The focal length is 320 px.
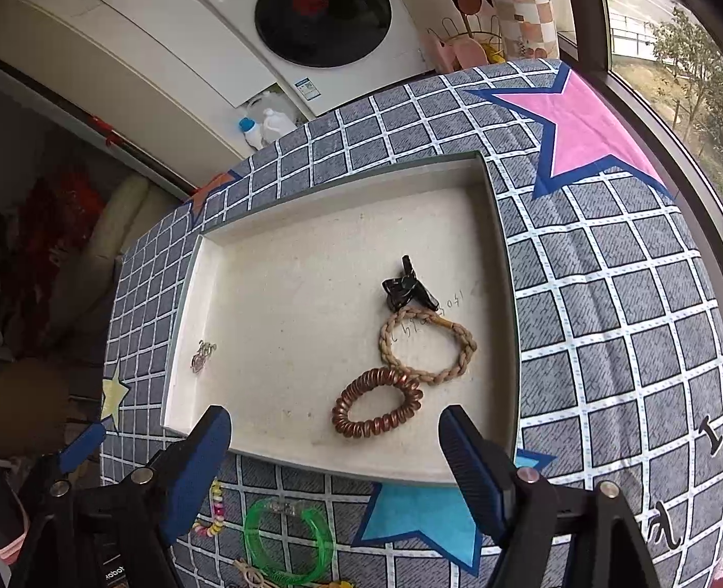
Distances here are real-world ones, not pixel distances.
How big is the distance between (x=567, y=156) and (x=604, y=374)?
17.1cm

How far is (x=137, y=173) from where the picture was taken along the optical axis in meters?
1.051

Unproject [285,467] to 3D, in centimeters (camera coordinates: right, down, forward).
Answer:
(-5.6, 13.0, 20.9)

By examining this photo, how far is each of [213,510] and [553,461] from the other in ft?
0.928

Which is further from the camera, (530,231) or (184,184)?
(184,184)

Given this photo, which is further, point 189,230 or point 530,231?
point 189,230

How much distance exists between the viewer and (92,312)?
44.15 inches

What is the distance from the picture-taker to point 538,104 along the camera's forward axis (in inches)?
9.15

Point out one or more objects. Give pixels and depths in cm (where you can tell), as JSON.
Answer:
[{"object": "braided rope bracelet", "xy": [427, 344]}, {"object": "white tray", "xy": [344, 467]}, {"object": "green bangle", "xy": [288, 543]}, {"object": "small pendant", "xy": [202, 356], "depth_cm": 28.0}, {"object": "tan knot", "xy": [257, 579], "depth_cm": 17.4}, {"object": "copper coil hair tie", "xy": [375, 402]}]

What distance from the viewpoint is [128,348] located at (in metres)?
0.381

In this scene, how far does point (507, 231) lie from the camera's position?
0.207m

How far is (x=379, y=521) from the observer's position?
168mm

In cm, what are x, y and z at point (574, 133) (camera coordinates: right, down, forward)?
(19.0, -14.6, 20.8)

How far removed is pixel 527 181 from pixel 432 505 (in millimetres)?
237

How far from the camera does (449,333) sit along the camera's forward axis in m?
0.196

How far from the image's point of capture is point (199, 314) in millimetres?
301

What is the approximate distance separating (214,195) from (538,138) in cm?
39.2

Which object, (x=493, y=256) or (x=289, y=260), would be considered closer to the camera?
(x=493, y=256)
